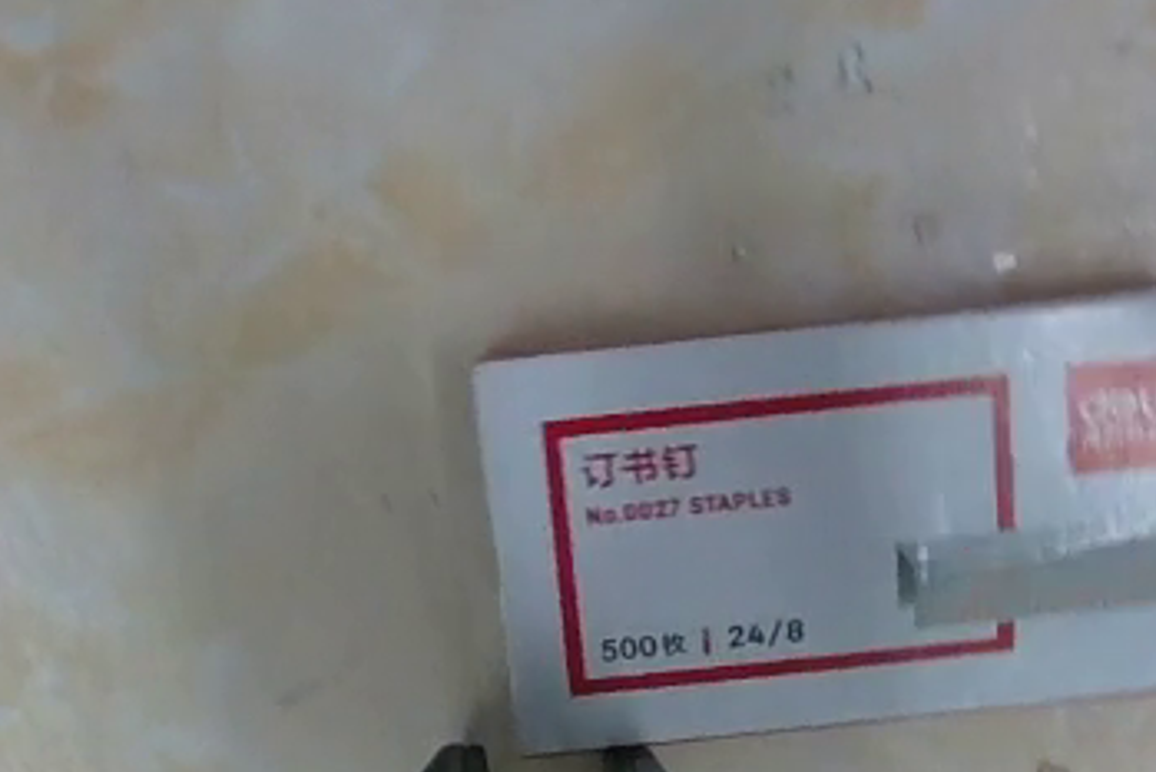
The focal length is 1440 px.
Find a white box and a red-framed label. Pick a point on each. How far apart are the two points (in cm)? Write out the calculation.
White box: pixel (866, 518), depth ≈ 13.4 cm
Red-framed label: pixel (955, 392), depth ≈ 13.1 cm
Difference across the image ≈ 1.4 cm
Depth difference = 13.4 - 13.1 = 0.3 cm
Total distance = √(difference across the image² + depth difference²) = √(1.4² + 0.3²) = 1.4 cm
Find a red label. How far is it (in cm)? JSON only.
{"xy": [1121, 392], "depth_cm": 13.0}
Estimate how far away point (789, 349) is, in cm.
13.2
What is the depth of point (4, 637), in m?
0.15
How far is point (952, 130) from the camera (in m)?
0.13
